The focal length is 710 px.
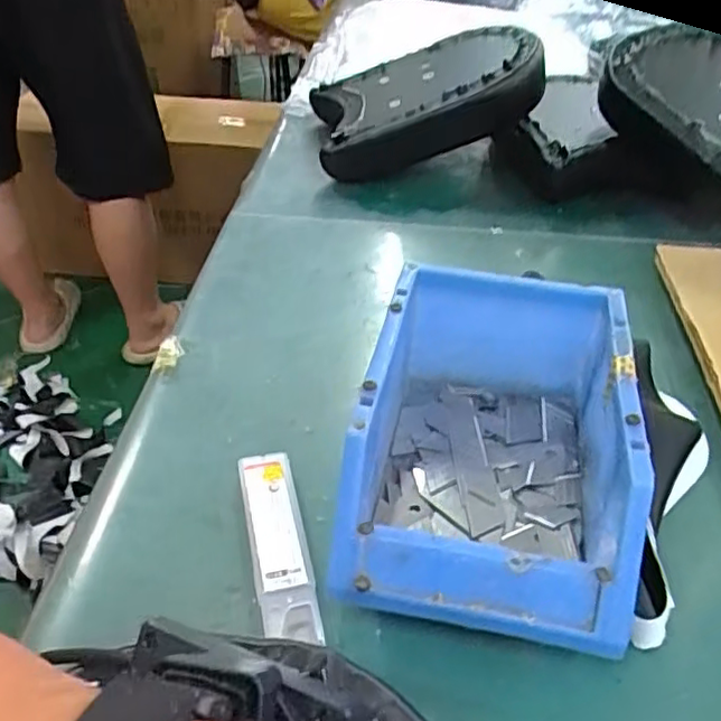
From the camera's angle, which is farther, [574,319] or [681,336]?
[681,336]

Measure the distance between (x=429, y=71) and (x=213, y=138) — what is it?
877 mm

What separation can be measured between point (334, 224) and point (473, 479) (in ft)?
0.914

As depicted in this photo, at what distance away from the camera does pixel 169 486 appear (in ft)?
1.182

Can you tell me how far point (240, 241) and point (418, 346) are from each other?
7.57 inches

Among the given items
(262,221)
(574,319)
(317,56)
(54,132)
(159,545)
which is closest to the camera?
(159,545)

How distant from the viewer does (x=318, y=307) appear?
480 mm

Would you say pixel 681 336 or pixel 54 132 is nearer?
pixel 681 336

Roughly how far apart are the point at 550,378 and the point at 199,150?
4.155ft

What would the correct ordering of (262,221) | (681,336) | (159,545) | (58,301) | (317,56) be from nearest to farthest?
(159,545) → (681,336) → (262,221) → (317,56) → (58,301)

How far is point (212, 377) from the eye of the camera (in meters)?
0.418

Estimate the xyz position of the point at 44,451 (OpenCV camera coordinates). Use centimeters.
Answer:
(-58.1, 16.8, 130.2)

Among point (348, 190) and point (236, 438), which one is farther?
point (348, 190)

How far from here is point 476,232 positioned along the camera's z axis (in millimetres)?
567

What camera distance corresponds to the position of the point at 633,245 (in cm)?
56.4

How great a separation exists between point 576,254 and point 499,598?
35.8cm

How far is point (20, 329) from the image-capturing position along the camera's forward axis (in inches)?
60.85

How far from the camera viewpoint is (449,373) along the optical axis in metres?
0.418

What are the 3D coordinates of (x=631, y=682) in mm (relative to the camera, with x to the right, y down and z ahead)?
(108, 128, 281)

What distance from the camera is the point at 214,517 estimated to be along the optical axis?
1.116ft

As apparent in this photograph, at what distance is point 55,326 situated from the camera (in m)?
1.584

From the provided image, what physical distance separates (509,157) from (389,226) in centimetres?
15.9

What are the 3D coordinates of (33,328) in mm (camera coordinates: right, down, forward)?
(-729, -71, 1579)
